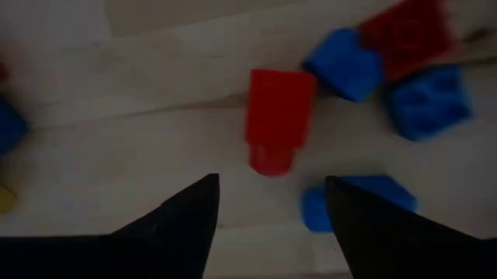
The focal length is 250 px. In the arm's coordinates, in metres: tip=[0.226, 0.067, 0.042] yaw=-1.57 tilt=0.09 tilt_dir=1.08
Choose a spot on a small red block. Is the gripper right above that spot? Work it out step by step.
Small red block: at (277, 116)
Going straight down, the gripper lands at: (274, 159)
Gap right in the image ≈ 0.001 m
Gap up in the image ≈ 0.024 m
Image right, in the arm's axes = (cos(yaw), sin(yaw)) = (cos(-1.57), sin(-1.57)) = (0.001, -1.000)
Image up, in the arm's axes = (-sin(yaw), cos(yaw)) = (1.000, 0.001)
Move = gap right × image right + gap up × image up = 0.001 × (0.001, -1.000) + 0.024 × (1.000, 0.001) = (0.024, -0.001) m
New position = tip + move = (0.226, 0.067) + (0.024, -0.001) = (0.250, 0.066) m
Length of the move = √(0.024² + (-0.001)²) = 0.024 m
Lined up (within 0.02 m)? 0.024 ≥ 0.02, so no
